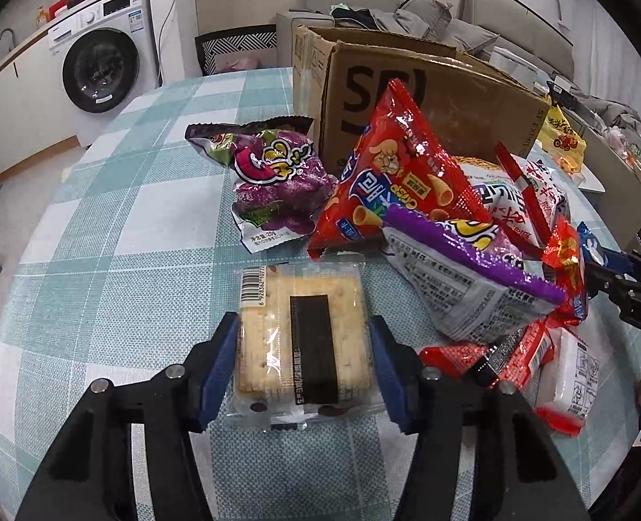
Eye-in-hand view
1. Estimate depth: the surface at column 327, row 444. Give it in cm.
9.9
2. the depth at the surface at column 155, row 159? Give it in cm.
22.4
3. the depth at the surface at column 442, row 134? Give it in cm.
17.0
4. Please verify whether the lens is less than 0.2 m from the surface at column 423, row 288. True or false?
True.
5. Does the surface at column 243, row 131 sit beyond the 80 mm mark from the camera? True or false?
True.
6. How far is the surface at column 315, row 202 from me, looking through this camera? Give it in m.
0.170
